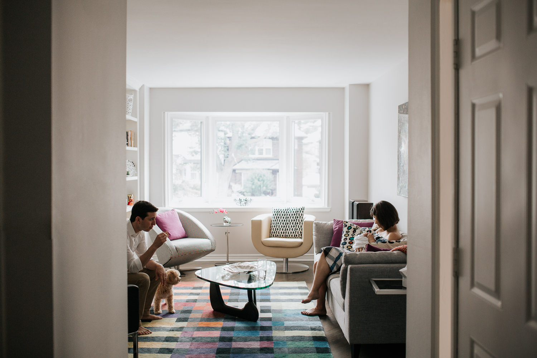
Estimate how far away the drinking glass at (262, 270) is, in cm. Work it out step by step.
Edge pixels: (262, 258), (262, 280)
Actual span ≈ 20.7 cm
Apparent span = 280 − 258 = 22 px
Focal length ≈ 360 px
Distance from the camera = focal length × actual span ÷ apparent span = 360 × 20.7 ÷ 22 = 338.7 cm
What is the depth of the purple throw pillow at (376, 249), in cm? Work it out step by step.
Edge pixels: (364, 248), (391, 249)
Actual span ≈ 20.4 cm
Apparent span = √((391 − 364)² + (249 − 248)²) = 27 px
Distance from the camera = focal length × actual span ÷ apparent span = 360 × 20.4 ÷ 27 = 272.0 cm
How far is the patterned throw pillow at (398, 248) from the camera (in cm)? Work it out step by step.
Edge pixels: (391, 249), (406, 252)
Actual span ≈ 11.4 cm
Apparent span = √((406 − 391)² + (252 − 249)²) = 15 px
Distance from the camera = focal length × actual span ÷ apparent span = 360 × 11.4 ÷ 15 = 273.6 cm
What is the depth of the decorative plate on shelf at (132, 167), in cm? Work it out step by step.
Edge pixels: (130, 160), (131, 176)
Actual span ≈ 21.4 cm
Apparent span = √((131 − 130)² + (176 − 160)²) = 16 px
Distance from the camera = focal length × actual span ÷ apparent span = 360 × 21.4 ÷ 16 = 481.5 cm
